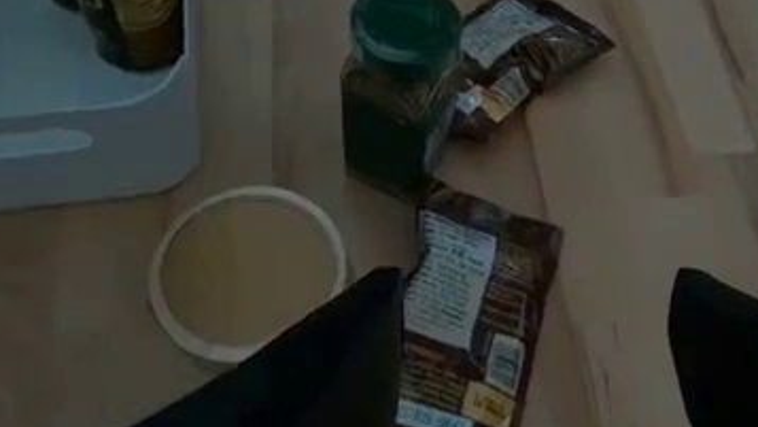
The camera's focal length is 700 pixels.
the brown packet seen at (478, 285) forward distance from tips along the gripper's pointing direction: 19 centimetres
finger-to-green-lidded jar seen at (398, 79) gap: 18 centimetres
required lateral move for the brown packet seen at (478, 285): left
